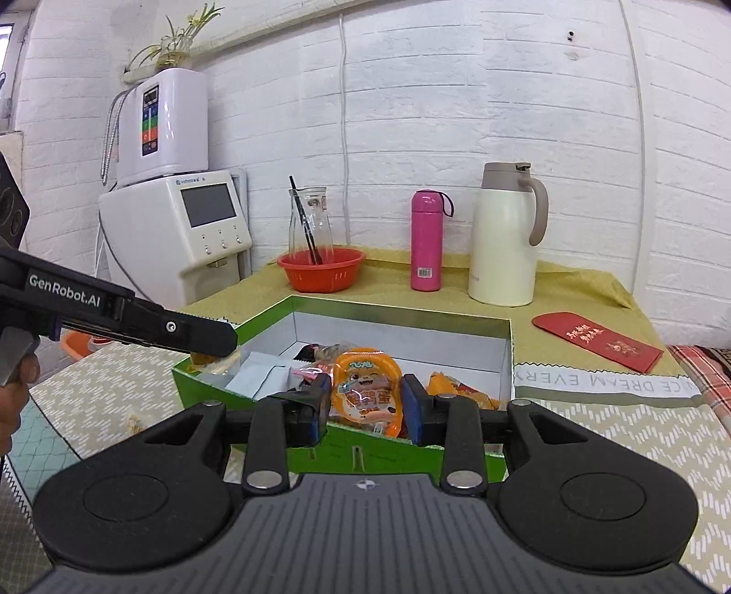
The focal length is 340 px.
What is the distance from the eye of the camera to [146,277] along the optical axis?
76.3 centimetres

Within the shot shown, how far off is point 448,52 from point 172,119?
2.116 ft

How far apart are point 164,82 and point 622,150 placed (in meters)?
1.038

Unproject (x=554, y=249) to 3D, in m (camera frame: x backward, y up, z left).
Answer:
(-0.630, 0.101, -0.391)

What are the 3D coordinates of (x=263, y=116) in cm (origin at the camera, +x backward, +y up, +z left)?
(-76.5, 46.8, 26.7)

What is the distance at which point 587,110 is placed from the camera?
51.0cm

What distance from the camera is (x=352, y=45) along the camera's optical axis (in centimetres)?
63.2

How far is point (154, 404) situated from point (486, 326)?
382 millimetres

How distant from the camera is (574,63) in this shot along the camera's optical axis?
1.580 ft

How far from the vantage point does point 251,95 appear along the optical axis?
2.482ft

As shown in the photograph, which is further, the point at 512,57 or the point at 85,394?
the point at 512,57

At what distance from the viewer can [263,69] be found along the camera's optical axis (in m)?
0.721

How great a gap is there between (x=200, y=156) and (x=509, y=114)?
732mm

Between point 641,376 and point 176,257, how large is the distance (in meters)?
0.891

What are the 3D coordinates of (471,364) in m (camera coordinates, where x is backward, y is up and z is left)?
(-0.376, -0.078, -0.121)

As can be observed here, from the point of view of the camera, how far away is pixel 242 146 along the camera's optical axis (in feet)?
2.672

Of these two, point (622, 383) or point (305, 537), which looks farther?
point (622, 383)

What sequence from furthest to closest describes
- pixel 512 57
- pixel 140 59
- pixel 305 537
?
1. pixel 140 59
2. pixel 512 57
3. pixel 305 537

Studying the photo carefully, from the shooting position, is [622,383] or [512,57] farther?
[512,57]

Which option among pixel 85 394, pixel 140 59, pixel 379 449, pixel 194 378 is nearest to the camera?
pixel 379 449

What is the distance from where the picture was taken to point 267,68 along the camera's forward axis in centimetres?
71.7

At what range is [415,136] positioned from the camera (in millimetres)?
663

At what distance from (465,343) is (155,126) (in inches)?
32.57
